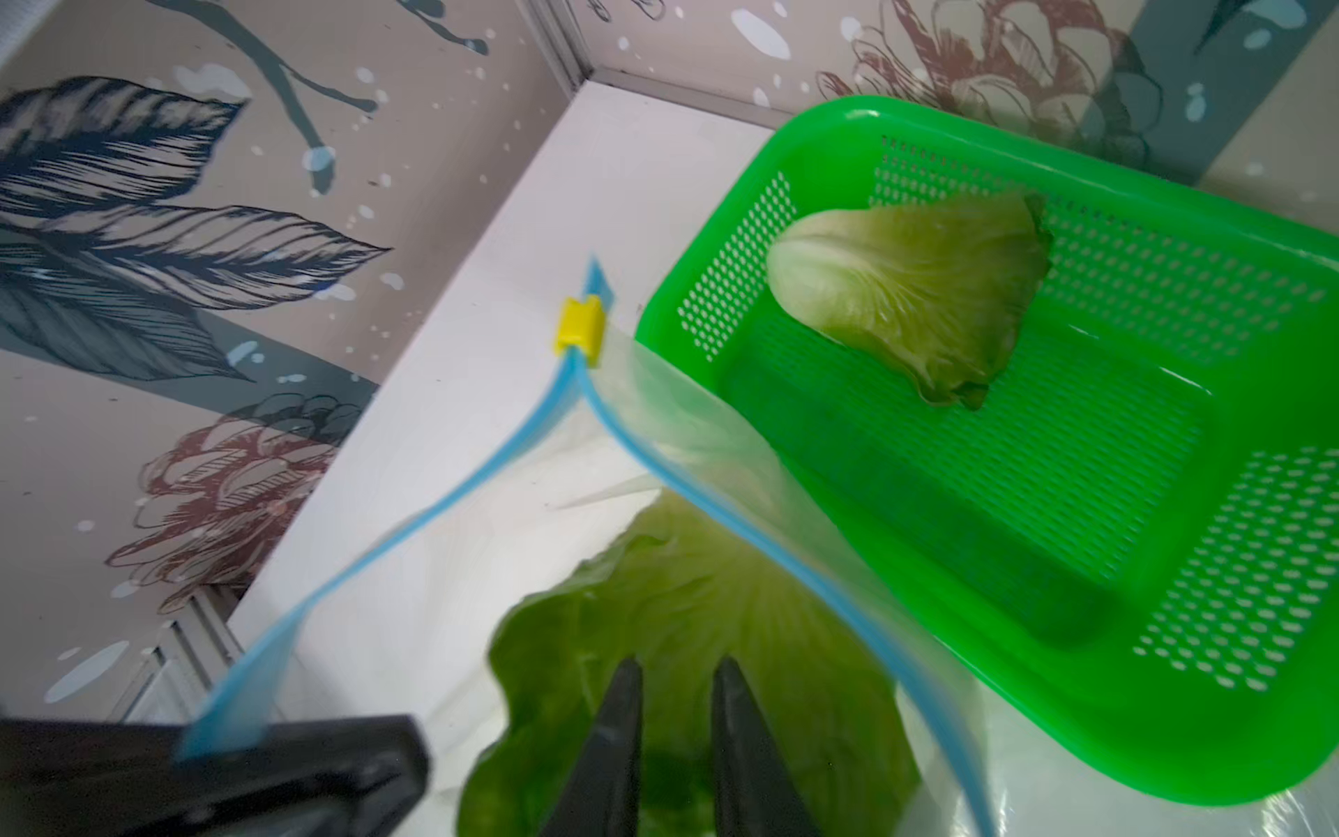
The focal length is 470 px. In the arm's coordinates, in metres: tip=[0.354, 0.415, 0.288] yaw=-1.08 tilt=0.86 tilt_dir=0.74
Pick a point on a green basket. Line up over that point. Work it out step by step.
Green basket: at (1086, 507)
Spot straight below the gripper: (779, 625)
Gap right in the image ≈ 0.203 m
Gap up in the image ≈ 0.070 m
Image right, in the arm's axes = (cos(yaw), sin(yaw)) = (cos(-1.08), sin(-1.08)) = (0.471, -0.882)
Image up, in the arm's axes = (-sin(yaw), cos(yaw)) = (0.882, 0.471)
Move = gap right * image right + gap up * image up = 0.203 * (0.471, -0.882) + 0.070 * (0.882, 0.471) = (0.157, -0.146) m
New position = tip + move = (0.354, 0.415) + (0.157, -0.146) = (0.511, 0.269) m
Length of the move = sqrt(0.157^2 + (-0.146)^2) = 0.214 m
Lined up to begin with (within 0.02 m)? 0.214 >= 0.02, so no
